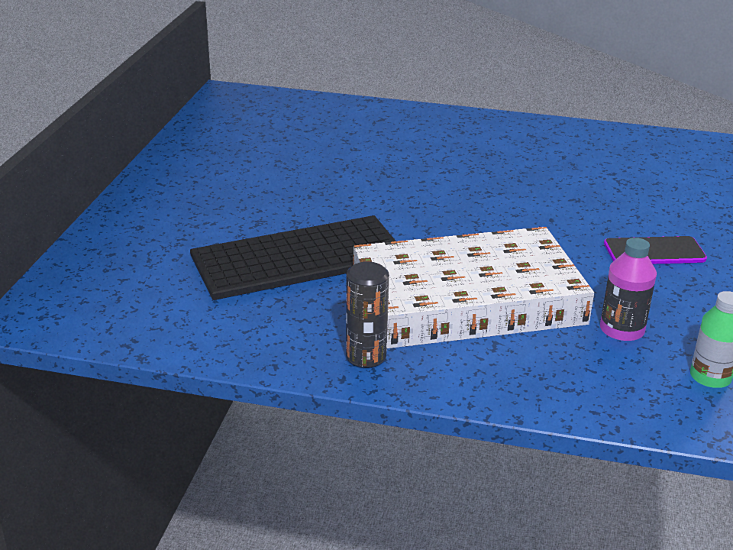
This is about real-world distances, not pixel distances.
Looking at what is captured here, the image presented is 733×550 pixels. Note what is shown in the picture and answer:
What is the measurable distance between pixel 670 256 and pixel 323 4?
13.487ft

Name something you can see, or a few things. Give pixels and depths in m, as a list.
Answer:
- phone [662, 249]: 1.567 m
- can [366, 314]: 1.267 m

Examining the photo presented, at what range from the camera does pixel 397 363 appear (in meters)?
1.33

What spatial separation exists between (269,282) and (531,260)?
0.37 meters

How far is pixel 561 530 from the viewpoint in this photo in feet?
7.42

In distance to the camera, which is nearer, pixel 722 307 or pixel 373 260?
pixel 722 307

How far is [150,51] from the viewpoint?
182.8 centimetres

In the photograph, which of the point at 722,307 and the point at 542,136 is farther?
the point at 542,136

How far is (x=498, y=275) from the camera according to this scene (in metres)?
1.41

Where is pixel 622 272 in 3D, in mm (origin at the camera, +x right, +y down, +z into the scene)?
(335, -3, 1335)

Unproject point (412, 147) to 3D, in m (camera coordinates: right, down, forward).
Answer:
(0.085, -0.233, 1.875)

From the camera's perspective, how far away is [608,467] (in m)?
2.44

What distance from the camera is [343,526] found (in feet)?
7.42

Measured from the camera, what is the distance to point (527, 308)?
4.493ft

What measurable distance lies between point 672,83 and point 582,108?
0.53 metres

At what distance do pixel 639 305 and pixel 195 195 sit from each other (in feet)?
2.49

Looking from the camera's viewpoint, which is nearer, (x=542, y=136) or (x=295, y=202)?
(x=295, y=202)

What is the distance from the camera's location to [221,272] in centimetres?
148.0
